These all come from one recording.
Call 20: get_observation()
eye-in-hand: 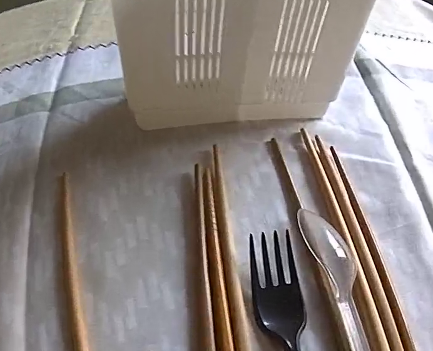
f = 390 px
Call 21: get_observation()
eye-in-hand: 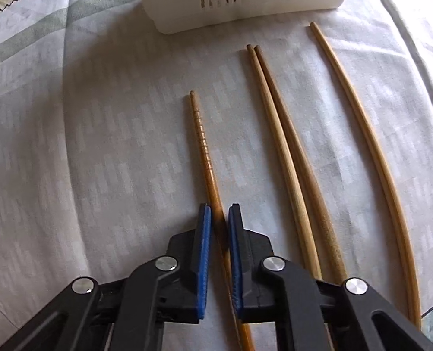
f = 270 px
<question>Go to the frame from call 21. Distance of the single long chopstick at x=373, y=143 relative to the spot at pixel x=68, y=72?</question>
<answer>192 millimeters</answer>
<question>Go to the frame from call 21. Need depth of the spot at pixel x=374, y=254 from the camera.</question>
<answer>129 millimeters</answer>
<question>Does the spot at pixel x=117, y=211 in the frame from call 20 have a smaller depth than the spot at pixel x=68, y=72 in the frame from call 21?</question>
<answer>no</answer>
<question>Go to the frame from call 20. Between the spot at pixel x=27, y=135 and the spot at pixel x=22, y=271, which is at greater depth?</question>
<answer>the spot at pixel x=27, y=135</answer>
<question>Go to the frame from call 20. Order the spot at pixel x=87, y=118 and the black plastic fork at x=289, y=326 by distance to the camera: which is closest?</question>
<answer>the black plastic fork at x=289, y=326</answer>
